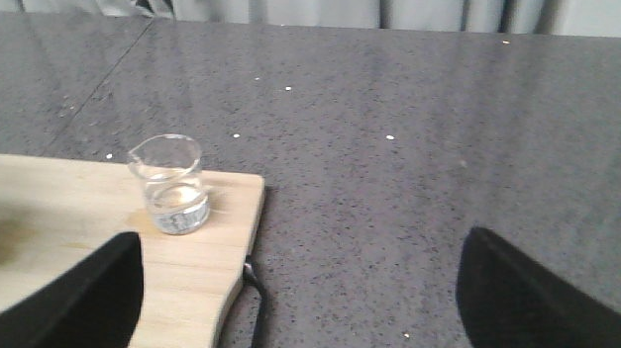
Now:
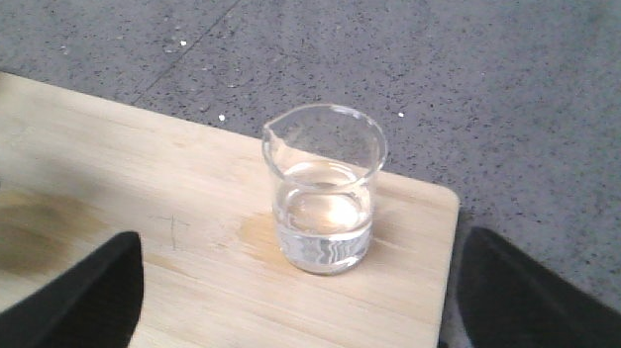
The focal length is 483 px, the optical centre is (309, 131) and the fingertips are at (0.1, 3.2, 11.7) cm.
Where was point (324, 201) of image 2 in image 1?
[176, 192]
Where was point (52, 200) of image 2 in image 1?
out of view
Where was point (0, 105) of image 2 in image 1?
out of view
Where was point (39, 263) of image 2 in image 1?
out of view
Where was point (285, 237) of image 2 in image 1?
[156, 218]
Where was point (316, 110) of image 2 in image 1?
[159, 139]
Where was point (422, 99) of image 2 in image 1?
[250, 123]
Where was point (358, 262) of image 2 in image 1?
[202, 224]
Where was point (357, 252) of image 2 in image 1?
[200, 218]
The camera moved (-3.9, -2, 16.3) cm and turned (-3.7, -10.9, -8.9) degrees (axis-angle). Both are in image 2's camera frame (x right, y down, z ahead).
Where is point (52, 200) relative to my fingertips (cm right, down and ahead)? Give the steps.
Same point in image 1: out of view, so can't triangulate
Estimated depth ≈ 24.0 cm
Right of the camera ≈ -12.6 cm
Down from the camera ≈ 3.4 cm
From the fingertips = (right, down, depth) − fingertips = (-12.6, 3.4, 24.0) − (0.1, 3.2, 11.7) = (-12.7, 0.2, 12.3) cm
Between the fingers? no
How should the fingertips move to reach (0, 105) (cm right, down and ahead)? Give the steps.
Same point in image 1: out of view, so can't triangulate
Estimated depth ≈ 29.4 cm
Right of the camera ≈ -18.5 cm
Down from the camera ≈ -1.6 cm
From the fingertips = (right, down, depth) − fingertips = (-18.5, -1.6, 29.4) − (0.1, 3.2, 11.7) = (-18.6, -4.8, 17.7) cm
Between the fingers? no
